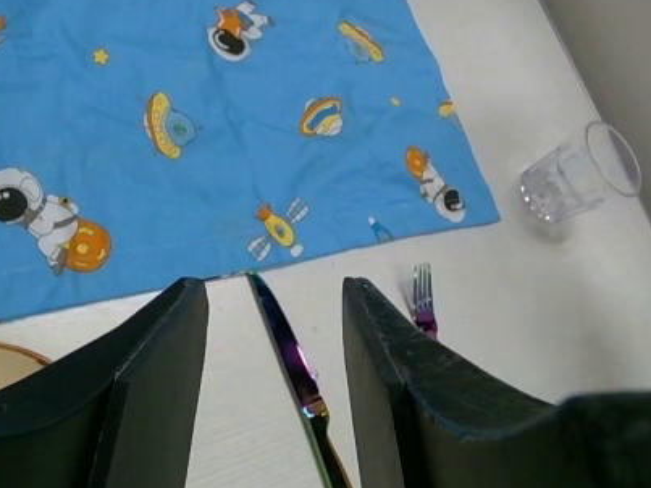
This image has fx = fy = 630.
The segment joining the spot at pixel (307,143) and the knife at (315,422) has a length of 22 cm.
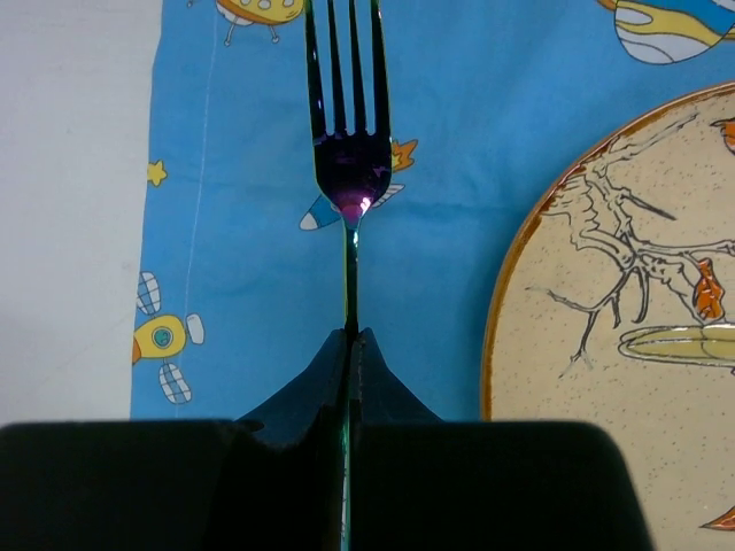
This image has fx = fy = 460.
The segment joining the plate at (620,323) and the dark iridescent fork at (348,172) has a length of 11 cm.
